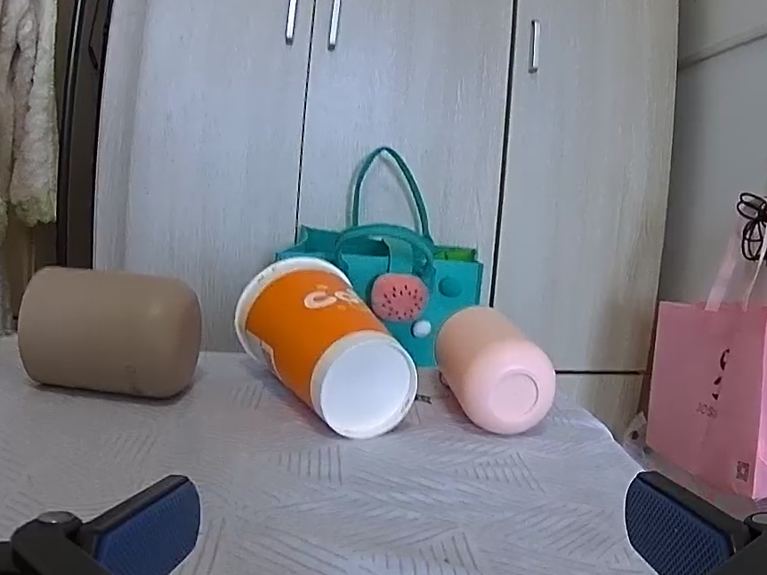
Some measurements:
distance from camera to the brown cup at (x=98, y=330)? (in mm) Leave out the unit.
362
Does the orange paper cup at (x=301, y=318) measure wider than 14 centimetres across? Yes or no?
no
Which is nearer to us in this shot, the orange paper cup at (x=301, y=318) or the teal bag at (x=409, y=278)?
orange paper cup
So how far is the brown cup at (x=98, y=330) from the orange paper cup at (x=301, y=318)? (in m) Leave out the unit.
0.123
